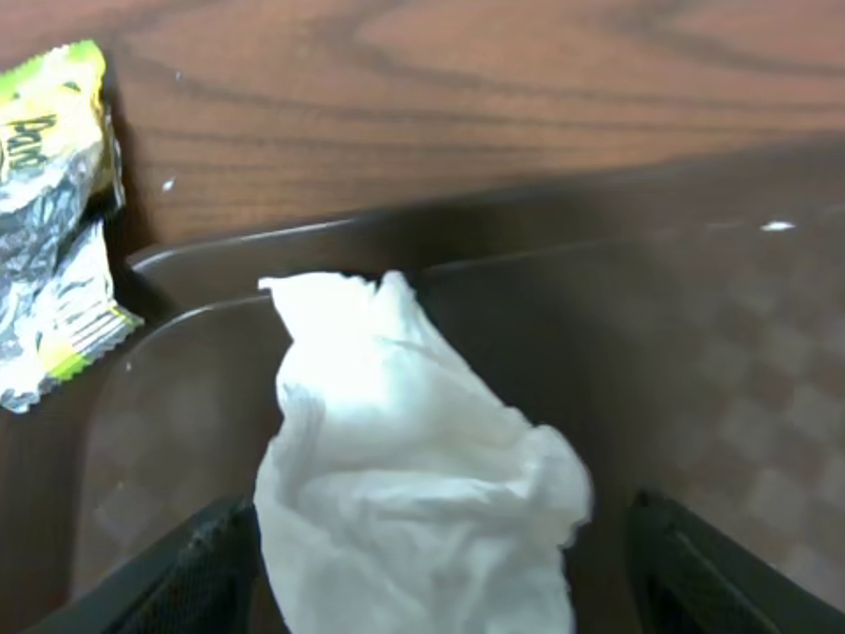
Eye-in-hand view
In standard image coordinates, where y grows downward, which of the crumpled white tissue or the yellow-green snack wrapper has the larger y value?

the crumpled white tissue

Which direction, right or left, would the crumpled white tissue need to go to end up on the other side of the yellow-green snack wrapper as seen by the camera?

left

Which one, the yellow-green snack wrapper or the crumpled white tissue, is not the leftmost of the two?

the crumpled white tissue

